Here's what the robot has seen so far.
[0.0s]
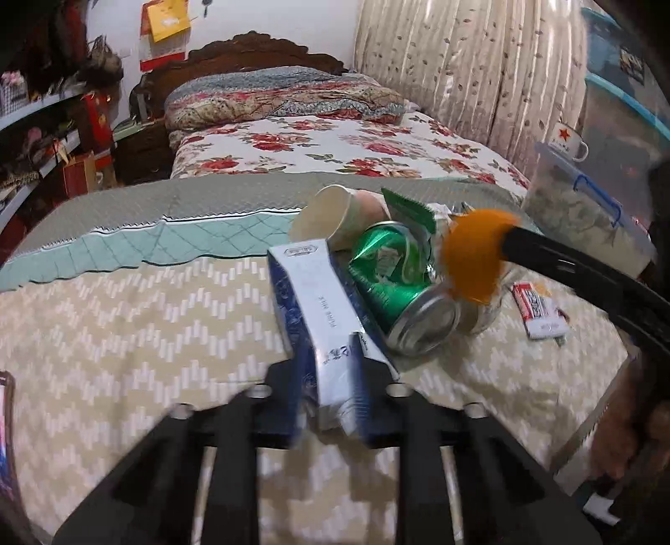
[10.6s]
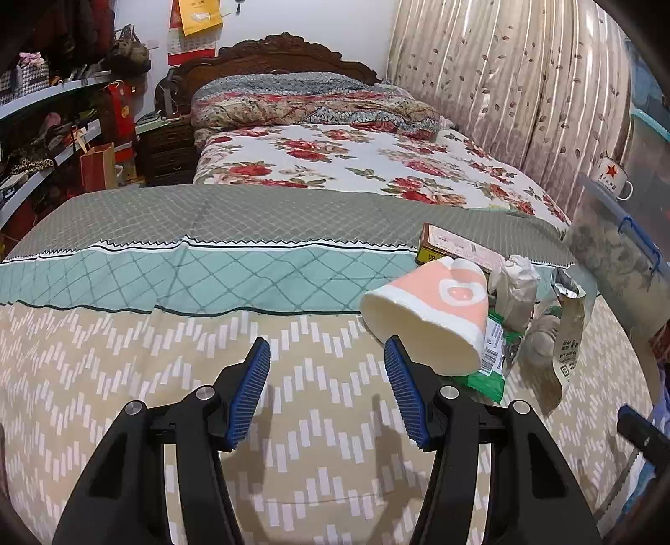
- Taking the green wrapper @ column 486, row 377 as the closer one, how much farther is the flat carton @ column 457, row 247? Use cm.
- around 10.5 cm
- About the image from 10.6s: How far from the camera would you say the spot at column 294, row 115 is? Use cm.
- around 101.3 cm
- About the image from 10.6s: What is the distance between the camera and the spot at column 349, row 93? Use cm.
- around 139.7 cm
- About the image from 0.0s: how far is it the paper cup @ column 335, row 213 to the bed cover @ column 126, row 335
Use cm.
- around 19.9 cm
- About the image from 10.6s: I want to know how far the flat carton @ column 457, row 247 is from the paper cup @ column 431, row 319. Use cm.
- around 14.6 cm
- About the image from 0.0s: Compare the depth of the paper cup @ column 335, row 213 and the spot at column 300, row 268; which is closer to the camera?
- the spot at column 300, row 268
